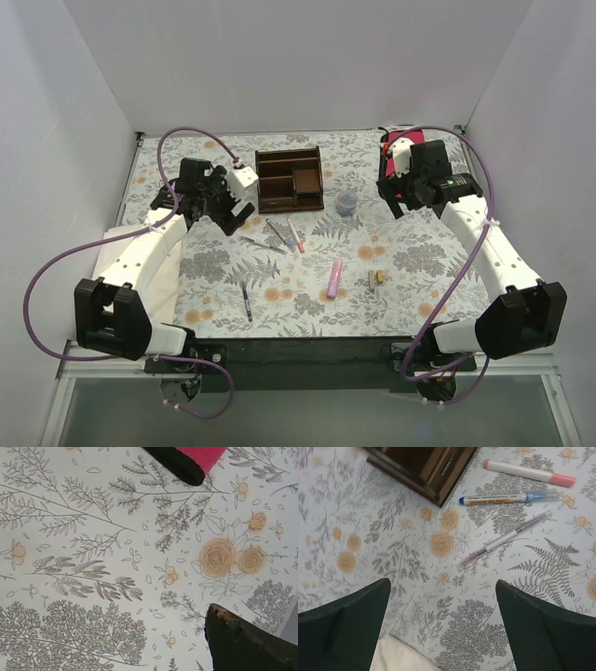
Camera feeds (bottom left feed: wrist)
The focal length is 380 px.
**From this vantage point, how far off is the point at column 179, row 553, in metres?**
About 0.369 metres from the camera.

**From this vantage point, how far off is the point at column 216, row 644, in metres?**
About 0.140 metres from the camera.

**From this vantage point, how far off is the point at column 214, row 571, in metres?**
About 0.388 metres from the camera.

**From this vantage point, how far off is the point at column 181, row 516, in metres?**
About 0.362 metres from the camera.

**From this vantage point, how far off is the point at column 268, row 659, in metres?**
About 0.099 metres from the camera.

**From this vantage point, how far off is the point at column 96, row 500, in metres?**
About 0.325 metres from the camera.

